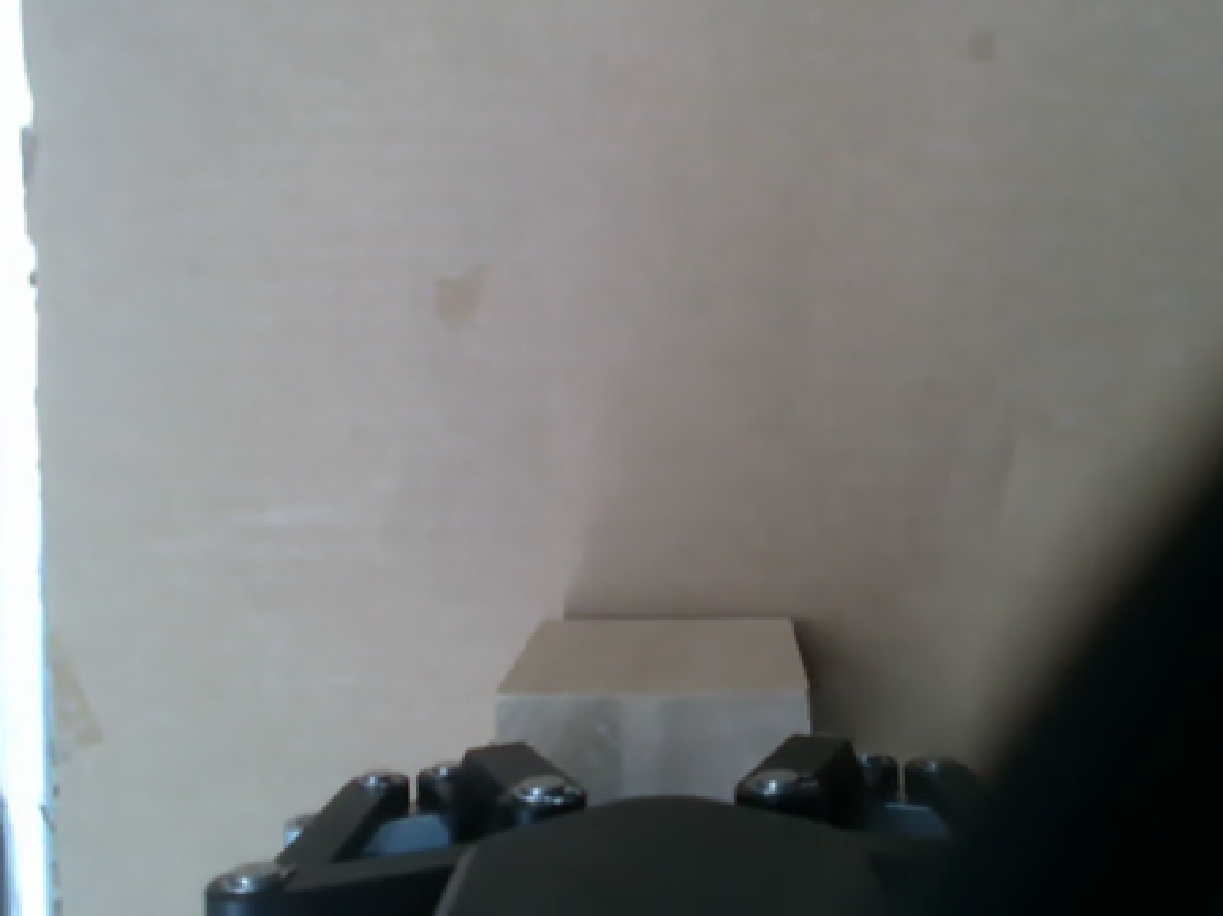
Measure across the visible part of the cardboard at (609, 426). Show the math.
Physical size: about 27.6 cm
Endpoints: (42, 426), (1202, 426)
Apparent size = 1202 - 42 = 1160 px
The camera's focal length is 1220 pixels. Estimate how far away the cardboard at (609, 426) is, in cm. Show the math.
Depth = focal length * physical size / apparent size = 1220 * 27.6 / 1160 = 29.0 cm
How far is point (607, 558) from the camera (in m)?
0.291
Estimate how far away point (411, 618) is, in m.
0.295
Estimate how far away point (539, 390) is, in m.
0.291
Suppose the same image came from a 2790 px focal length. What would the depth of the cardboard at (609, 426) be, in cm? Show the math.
Depth = focal length * physical size / apparent size = 2790 * 27.6 / 1160 = 66.4 cm
